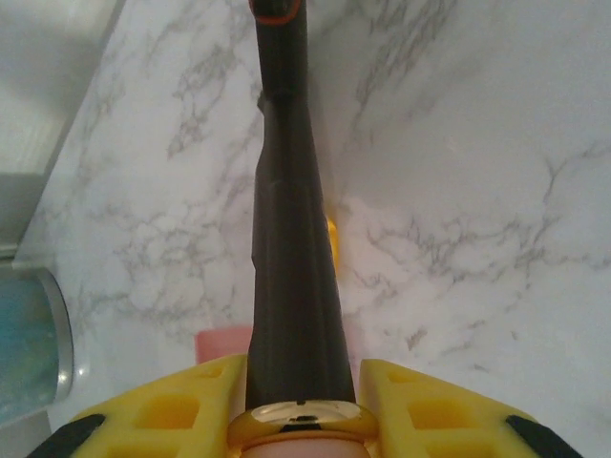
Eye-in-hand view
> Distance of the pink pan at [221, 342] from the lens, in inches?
12.1 in
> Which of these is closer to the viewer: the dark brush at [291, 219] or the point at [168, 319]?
the dark brush at [291, 219]
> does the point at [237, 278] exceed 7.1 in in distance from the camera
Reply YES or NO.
YES
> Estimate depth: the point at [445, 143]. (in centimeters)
18.4 cm
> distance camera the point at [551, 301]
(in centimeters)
16.1 cm
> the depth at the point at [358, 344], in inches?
8.8 in
